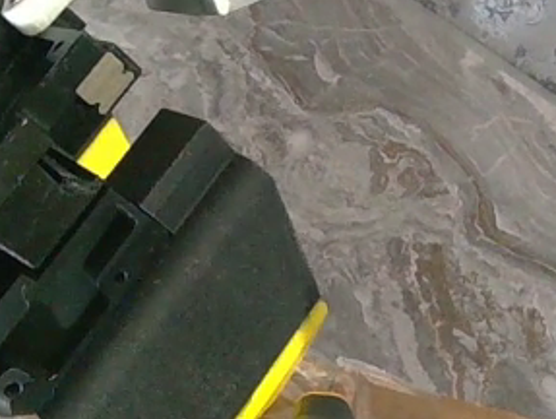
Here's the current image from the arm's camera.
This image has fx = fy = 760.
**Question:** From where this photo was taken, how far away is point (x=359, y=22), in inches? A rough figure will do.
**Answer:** about 22 in

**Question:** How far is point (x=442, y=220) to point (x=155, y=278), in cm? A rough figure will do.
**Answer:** about 34 cm

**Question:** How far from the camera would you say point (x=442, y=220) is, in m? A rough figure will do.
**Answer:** about 0.46 m

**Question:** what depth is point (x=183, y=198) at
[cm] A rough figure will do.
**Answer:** about 14 cm

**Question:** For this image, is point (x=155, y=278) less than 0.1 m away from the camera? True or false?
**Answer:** false

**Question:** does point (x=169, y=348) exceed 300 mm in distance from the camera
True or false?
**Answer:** false

